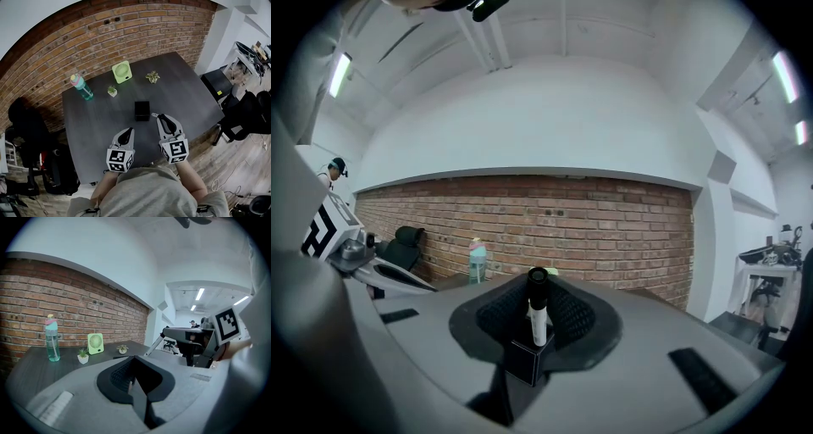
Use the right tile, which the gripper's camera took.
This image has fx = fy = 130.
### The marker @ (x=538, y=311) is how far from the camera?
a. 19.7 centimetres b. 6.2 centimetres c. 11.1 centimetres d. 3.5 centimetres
c.

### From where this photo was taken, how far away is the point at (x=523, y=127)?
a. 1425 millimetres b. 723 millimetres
b.

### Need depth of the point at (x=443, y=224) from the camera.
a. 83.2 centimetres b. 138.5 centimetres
a.

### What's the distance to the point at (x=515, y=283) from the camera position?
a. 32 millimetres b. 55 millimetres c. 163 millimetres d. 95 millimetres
d.

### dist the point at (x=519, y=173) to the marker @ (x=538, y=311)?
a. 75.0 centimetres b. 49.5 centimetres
a.

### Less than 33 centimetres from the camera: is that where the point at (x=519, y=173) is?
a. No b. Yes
a.

